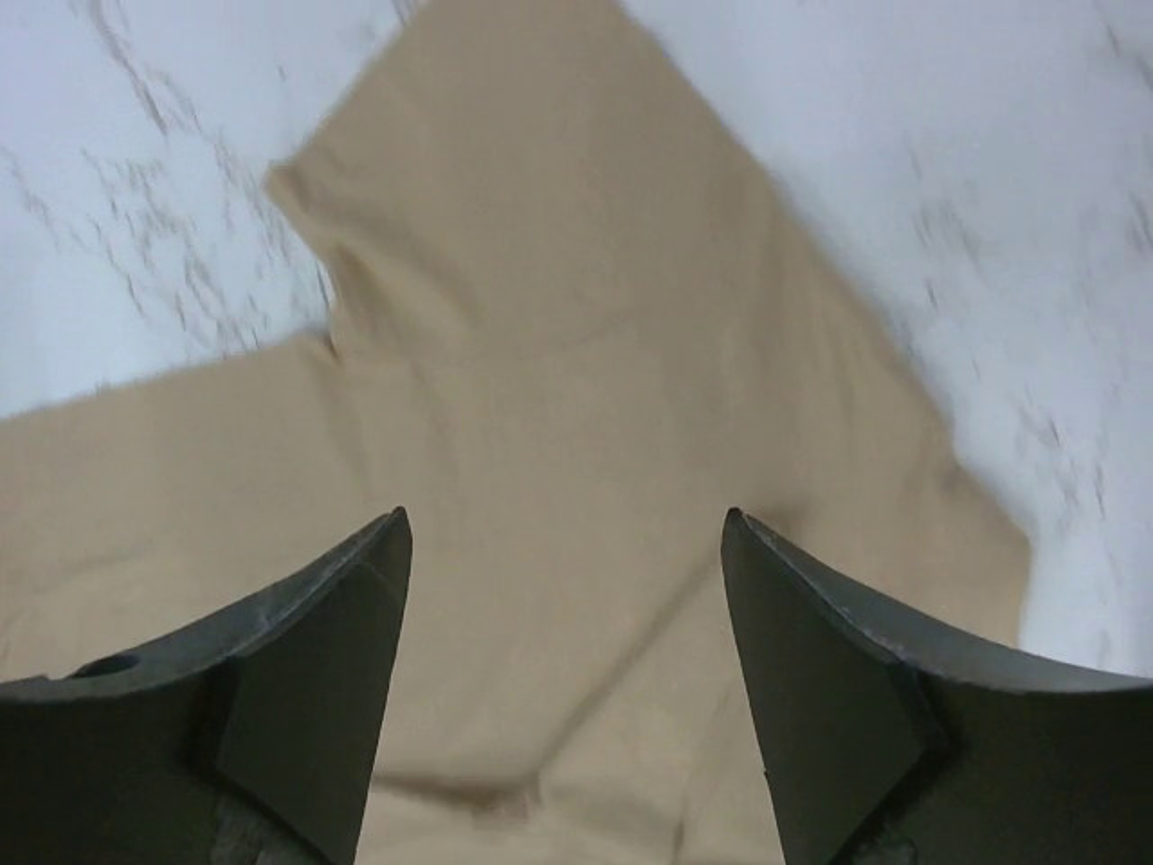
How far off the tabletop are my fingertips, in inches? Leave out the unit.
6.5
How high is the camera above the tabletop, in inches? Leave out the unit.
12.0
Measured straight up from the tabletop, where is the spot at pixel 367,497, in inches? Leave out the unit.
0.0
